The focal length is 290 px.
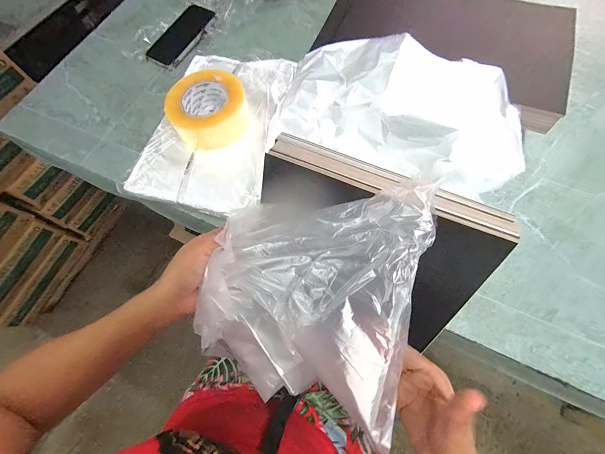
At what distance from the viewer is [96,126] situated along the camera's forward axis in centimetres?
58.8

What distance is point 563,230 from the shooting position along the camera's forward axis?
42.8 centimetres

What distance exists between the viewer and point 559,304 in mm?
389

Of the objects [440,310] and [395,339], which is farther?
[440,310]

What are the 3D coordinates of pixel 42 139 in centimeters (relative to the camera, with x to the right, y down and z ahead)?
(-56.1, -18.8, 62.0)

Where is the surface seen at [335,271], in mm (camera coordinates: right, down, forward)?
(29, 39, 252)

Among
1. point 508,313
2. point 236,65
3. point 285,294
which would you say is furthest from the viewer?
point 236,65

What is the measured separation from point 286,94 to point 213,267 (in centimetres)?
34.9

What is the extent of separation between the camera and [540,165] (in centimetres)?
47.2

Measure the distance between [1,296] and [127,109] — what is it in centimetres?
109.2

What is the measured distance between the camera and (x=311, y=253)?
27.2 centimetres

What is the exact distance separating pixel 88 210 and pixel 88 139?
0.886 meters

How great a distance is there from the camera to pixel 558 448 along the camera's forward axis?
100.5cm

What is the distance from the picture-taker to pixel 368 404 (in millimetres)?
239

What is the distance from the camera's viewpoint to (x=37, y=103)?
65.3cm

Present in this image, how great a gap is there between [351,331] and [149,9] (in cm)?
92.7

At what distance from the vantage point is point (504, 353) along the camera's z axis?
0.372m

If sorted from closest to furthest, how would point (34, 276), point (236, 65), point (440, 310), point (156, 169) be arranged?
point (440, 310) < point (156, 169) < point (236, 65) < point (34, 276)

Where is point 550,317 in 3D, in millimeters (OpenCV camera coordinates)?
(330, 121, 383)

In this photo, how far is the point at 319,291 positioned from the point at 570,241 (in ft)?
1.366

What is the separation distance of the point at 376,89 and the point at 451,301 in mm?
295

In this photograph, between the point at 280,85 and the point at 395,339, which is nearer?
the point at 395,339
